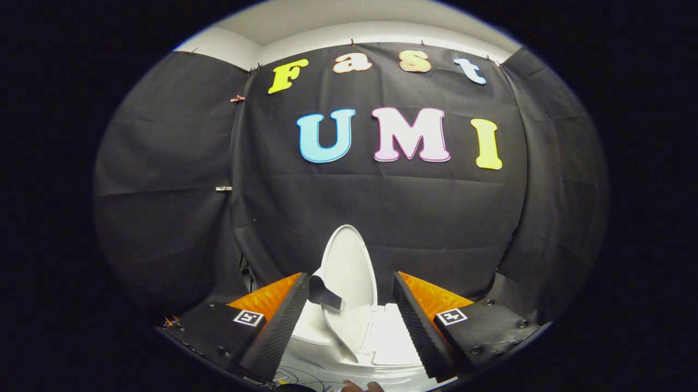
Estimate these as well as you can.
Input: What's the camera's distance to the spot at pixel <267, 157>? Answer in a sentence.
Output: Looking through the camera, the spot at pixel <267, 157> is about 91.2 cm away.
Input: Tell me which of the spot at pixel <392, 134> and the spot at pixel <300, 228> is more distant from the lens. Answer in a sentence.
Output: Of the spot at pixel <392, 134> and the spot at pixel <300, 228>, the one farther from the camera is the spot at pixel <300, 228>.
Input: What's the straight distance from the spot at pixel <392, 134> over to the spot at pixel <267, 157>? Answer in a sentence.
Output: Going straight from the spot at pixel <392, 134> to the spot at pixel <267, 157> covers 69.6 cm.
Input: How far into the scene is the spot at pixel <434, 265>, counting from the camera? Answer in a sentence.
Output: The camera is separated from the spot at pixel <434, 265> by 79.9 cm.
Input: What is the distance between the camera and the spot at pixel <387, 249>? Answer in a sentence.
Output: The depth of the spot at pixel <387, 249> is 83.8 cm.
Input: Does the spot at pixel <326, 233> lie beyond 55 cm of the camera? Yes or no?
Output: Yes.
